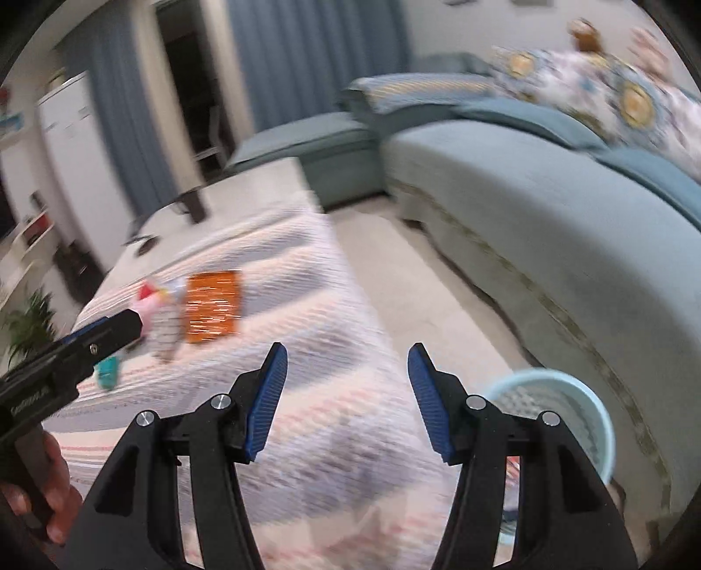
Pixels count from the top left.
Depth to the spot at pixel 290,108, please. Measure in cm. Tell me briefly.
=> The spot at pixel 290,108 has a depth from the camera of 184 cm.
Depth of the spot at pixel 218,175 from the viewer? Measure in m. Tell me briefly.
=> Measured from the camera, the spot at pixel 218,175 is 2.76 m away.
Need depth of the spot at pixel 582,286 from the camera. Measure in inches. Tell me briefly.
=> The spot at pixel 582,286 is at a depth of 15 in.
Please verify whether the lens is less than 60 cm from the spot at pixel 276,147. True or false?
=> False
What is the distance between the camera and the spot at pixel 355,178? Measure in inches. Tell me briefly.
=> From where the picture was taken, the spot at pixel 355,178 is about 51 in away.
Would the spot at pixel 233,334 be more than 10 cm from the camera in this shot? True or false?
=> True
